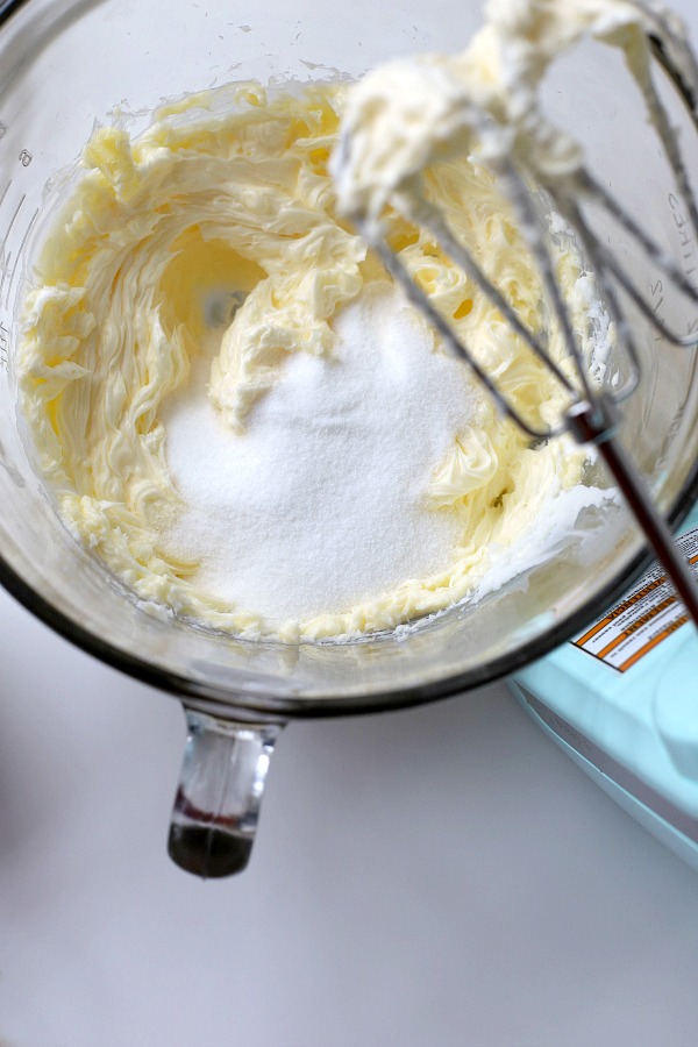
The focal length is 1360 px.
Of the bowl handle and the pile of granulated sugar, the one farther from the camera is the pile of granulated sugar.
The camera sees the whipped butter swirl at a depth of 44.9 cm.
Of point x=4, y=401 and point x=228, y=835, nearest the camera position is point x=228, y=835.
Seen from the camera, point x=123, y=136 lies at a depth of 41.8 cm.
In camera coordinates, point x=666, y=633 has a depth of 39.0 cm.
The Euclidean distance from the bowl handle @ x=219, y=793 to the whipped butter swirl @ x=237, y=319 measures 16.8 cm.
